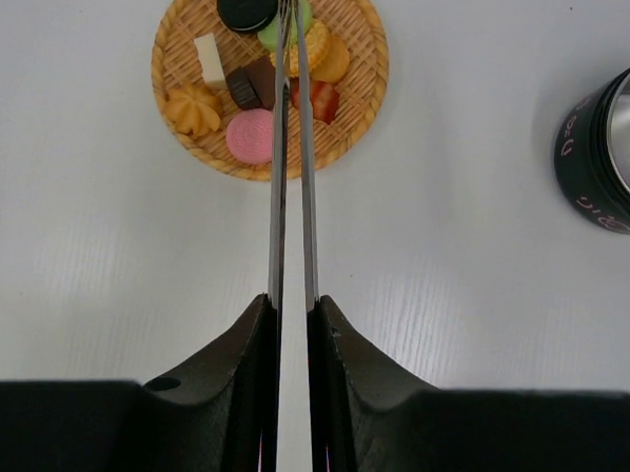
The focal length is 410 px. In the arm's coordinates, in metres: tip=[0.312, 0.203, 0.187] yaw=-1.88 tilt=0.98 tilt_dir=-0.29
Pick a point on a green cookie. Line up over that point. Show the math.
Green cookie: at (269, 35)
Going straight down, the gripper lands at: (301, 295)
Gap right in the image ≈ -0.023 m
Gap up in the image ≈ 0.188 m
Image right, in the arm's axes = (cos(yaw), sin(yaw)) = (cos(-1.88), sin(-1.88)) = (-0.304, -0.953)
Image up, in the arm's axes = (-sin(yaw), cos(yaw)) = (0.953, -0.304)
Move = gap right · image right + gap up · image up = -0.023 · (-0.304, -0.953) + 0.188 · (0.953, -0.304) = (0.186, -0.035) m
Target = tip + move = (0.312, 0.203) + (0.186, -0.035) = (0.498, 0.168) m
Length of the move = √(0.186² + (-0.035)²) = 0.189 m
Lined up before the move (within 0.02 m)? 0.189 ≥ 0.02, so no
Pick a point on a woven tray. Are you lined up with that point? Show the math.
Woven tray: at (347, 10)
Going straight down, the gripper lands at: (301, 295)
Gap right in the image ≈ 0.034 m
Gap up in the image ≈ 0.216 m
Image right, in the arm's axes = (cos(yaw), sin(yaw)) = (cos(-1.88), sin(-1.88)) = (-0.304, -0.953)
Image up, in the arm's axes = (-sin(yaw), cos(yaw)) = (0.953, -0.304)
Move = gap right · image right + gap up · image up = 0.034 · (-0.304, -0.953) + 0.216 · (0.953, -0.304) = (0.196, -0.098) m
Target = tip + move = (0.312, 0.203) + (0.196, -0.098) = (0.508, 0.105) m
Length of the move = √(0.196² + (-0.098)²) = 0.219 m
Lined up (within 0.02 m)? 0.219 ≥ 0.02, so no
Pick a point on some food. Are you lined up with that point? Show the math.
Food: at (332, 67)
Going straight down, the gripper lands at: (301, 295)
Gap right in the image ≈ 0.023 m
Gap up in the image ≈ 0.168 m
Image right, in the arm's axes = (cos(yaw), sin(yaw)) = (cos(-1.88), sin(-1.88)) = (-0.304, -0.953)
Image up, in the arm's axes = (-sin(yaw), cos(yaw)) = (0.953, -0.304)
Move = gap right · image right + gap up · image up = 0.023 · (-0.304, -0.953) + 0.168 · (0.953, -0.304) = (0.153, -0.073) m
Target = tip + move = (0.312, 0.203) + (0.153, -0.073) = (0.465, 0.130) m
Length of the move = √(0.153² + (-0.073)²) = 0.170 m
Lined up (within 0.02 m)? 0.170 ≥ 0.02, so no
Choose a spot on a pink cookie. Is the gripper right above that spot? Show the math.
Pink cookie: at (251, 130)
Going straight down, the gripper lands at: (301, 295)
Gap right in the image ≈ -0.036 m
Gap up in the image ≈ 0.121 m
Image right, in the arm's axes = (cos(yaw), sin(yaw)) = (cos(-1.88), sin(-1.88)) = (-0.304, -0.953)
Image up, in the arm's axes = (-sin(yaw), cos(yaw)) = (0.953, -0.304)
Move = gap right · image right + gap up · image up = -0.036 · (-0.304, -0.953) + 0.121 · (0.953, -0.304) = (0.126, -0.002) m
Target = tip + move = (0.312, 0.203) + (0.126, -0.002) = (0.438, 0.201) m
Length of the move = √(0.126² + (-0.002)²) = 0.126 m
Lined up (within 0.02 m)? 0.126 ≥ 0.02, so no
